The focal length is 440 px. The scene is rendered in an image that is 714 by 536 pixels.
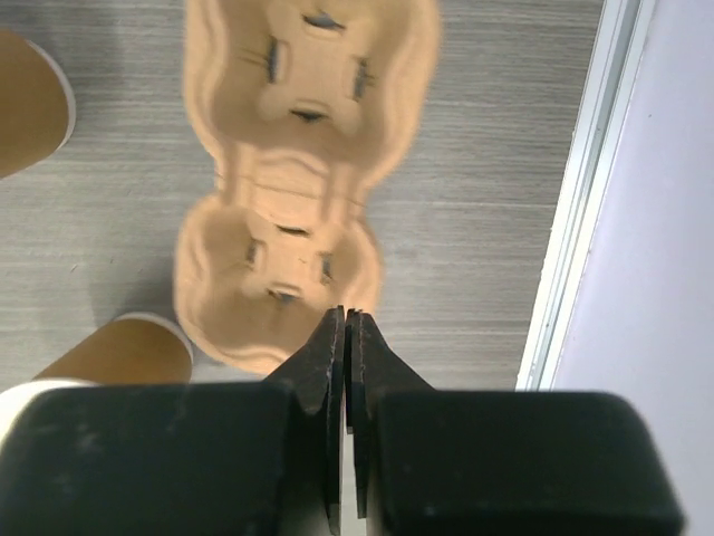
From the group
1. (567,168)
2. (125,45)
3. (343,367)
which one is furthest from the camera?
(567,168)

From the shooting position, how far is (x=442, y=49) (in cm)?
23.2

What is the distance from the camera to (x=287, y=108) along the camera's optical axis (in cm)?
20.6

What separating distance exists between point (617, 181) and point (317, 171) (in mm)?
208

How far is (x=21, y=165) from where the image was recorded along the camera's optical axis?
207 millimetres

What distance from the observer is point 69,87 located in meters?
0.228

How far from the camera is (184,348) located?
0.914 feet

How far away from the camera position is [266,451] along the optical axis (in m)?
0.034

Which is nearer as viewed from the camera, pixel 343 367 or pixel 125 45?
pixel 343 367

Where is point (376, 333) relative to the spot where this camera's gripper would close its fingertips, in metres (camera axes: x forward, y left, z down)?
(-0.031, -0.008, 0.000)

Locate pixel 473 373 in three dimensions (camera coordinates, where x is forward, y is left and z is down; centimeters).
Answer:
(31.4, -8.3, 7.6)

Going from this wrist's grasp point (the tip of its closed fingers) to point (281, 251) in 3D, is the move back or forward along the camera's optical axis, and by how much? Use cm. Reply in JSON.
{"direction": "forward", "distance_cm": 6.7}

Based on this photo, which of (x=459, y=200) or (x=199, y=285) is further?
(x=459, y=200)

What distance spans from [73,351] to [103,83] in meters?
0.144

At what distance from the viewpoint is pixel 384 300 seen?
28.7cm

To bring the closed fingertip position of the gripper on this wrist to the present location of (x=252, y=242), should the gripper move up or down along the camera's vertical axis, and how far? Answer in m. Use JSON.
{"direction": "up", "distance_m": 0.030}

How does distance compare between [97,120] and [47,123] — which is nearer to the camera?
[47,123]

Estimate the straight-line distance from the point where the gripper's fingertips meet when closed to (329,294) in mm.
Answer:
74

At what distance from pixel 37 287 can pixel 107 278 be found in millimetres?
45

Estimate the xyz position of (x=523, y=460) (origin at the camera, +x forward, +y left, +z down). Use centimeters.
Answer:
(3.1, -1.2, 1.4)

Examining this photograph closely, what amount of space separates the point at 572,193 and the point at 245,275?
0.204 m

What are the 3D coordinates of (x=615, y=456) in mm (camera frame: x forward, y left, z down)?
(31, -18, 14)

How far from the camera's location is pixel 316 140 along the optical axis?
19.9cm

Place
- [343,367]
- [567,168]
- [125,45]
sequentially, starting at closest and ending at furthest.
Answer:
[343,367] < [125,45] < [567,168]

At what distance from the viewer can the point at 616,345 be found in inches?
11.52

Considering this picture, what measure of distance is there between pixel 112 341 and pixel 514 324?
251mm

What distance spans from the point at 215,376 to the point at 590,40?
0.307 m
